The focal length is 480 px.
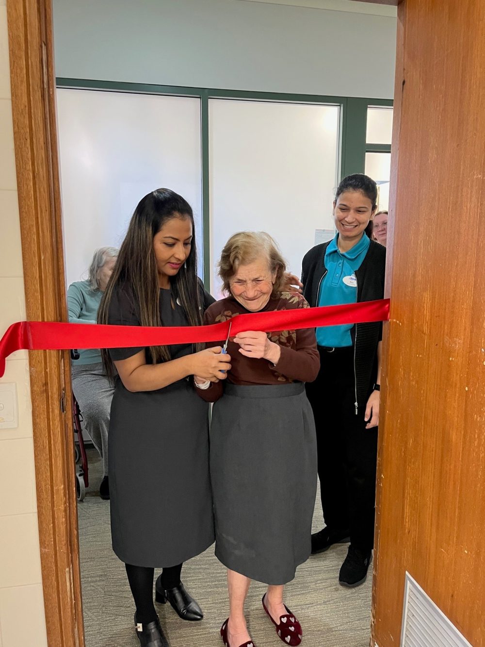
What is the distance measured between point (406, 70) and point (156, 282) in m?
0.91

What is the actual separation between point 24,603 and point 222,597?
97cm

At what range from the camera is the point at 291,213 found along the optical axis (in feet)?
11.9

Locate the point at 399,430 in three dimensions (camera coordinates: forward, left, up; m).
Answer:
(1.36, -0.45, -0.31)

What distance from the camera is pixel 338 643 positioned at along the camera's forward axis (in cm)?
177

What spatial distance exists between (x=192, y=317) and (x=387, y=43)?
9.97 ft

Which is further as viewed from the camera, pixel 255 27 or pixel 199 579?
pixel 255 27

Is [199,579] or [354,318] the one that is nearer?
[354,318]

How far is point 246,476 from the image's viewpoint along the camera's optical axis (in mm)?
1531

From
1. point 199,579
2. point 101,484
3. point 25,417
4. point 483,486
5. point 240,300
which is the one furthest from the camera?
point 101,484

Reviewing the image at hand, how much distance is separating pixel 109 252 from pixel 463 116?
2404 mm

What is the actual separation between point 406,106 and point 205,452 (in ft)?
3.93

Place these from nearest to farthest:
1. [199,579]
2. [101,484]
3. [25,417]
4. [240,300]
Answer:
[25,417]
[240,300]
[199,579]
[101,484]

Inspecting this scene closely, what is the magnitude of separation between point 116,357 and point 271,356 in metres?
0.47

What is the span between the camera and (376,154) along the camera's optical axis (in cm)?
373

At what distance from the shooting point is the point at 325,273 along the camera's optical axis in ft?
6.66

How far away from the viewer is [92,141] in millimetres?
3266

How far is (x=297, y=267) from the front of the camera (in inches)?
149

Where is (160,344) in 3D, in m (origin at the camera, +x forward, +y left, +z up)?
(1.35, 0.23, -0.06)

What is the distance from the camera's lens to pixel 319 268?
6.79ft

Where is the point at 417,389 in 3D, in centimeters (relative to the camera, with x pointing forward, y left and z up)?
(127, -47, -18)

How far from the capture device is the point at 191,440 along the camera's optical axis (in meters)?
1.54

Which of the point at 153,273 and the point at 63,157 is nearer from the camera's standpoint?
the point at 153,273
